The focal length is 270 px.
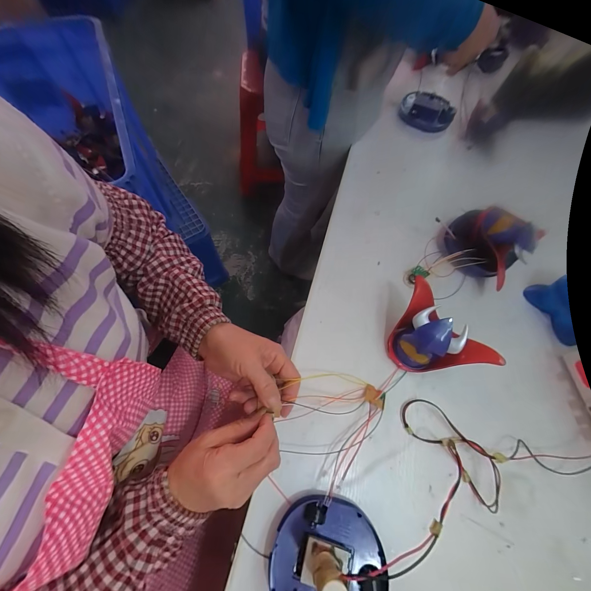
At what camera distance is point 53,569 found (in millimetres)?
187

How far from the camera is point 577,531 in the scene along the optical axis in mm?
298

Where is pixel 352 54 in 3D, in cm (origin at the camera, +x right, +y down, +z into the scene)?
(7.8, -32.6, 36.5)

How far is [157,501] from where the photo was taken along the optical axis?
0.782 ft

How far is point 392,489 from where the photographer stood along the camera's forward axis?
1.002ft

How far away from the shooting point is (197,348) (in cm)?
30.4

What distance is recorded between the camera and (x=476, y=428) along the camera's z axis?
337mm

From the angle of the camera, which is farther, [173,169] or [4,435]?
[173,169]

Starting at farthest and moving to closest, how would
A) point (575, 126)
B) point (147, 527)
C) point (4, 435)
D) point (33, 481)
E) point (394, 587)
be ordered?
point (575, 126), point (394, 587), point (147, 527), point (33, 481), point (4, 435)

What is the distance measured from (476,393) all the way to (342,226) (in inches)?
11.85

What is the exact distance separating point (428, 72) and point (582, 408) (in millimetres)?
733

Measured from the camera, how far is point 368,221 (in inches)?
17.60

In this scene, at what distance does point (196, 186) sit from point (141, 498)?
4.319 feet

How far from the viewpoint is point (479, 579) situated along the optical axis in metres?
0.279

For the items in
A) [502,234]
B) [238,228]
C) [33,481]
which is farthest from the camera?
[238,228]

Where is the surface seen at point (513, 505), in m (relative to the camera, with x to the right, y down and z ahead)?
(0.245, 0.236, 0.303)

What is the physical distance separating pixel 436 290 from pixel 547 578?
1.085 ft

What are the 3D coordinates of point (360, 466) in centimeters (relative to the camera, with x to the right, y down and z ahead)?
(7.6, 19.9, 31.4)

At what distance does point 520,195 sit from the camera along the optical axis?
55.3cm

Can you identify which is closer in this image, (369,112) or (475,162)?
(369,112)

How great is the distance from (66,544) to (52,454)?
0.063m

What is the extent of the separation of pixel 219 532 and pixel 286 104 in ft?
2.487

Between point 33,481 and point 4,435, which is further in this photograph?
point 33,481
